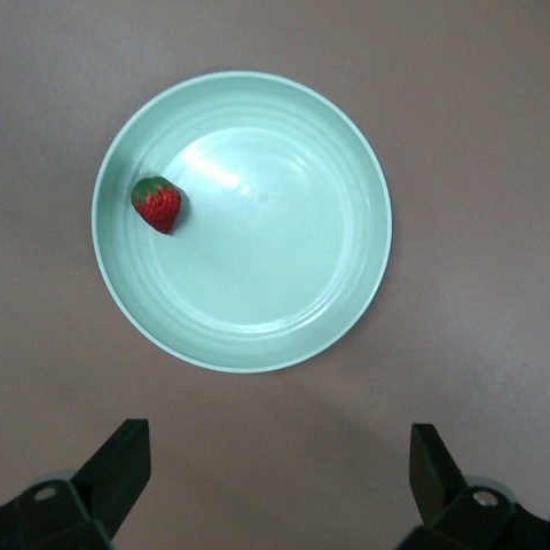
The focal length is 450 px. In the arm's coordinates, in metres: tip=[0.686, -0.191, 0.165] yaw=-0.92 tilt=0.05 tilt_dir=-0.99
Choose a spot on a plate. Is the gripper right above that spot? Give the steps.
Plate: pixel (270, 264)
Going straight down, the gripper lands at: (283, 350)
Gap right in the image: about -0.009 m
Gap up in the image: about 0.059 m
Image right, in the arm's axes = (cos(yaw), sin(yaw)) = (cos(-0.92), sin(-0.92)) = (0.606, -0.796)
Image up, in the arm's axes = (-sin(yaw), cos(yaw)) = (0.796, 0.606)
Move = gap right * image right + gap up * image up = -0.009 * (0.606, -0.796) + 0.059 * (0.796, 0.606) = (0.042, 0.043) m
Target = tip + move = (0.686, -0.191) + (0.042, 0.043) = (0.728, -0.148) m
Distance to move = sqrt(0.042^2 + 0.043^2) = 0.060 m
Lined up (within 0.02 m)? 0.060 >= 0.02, so no
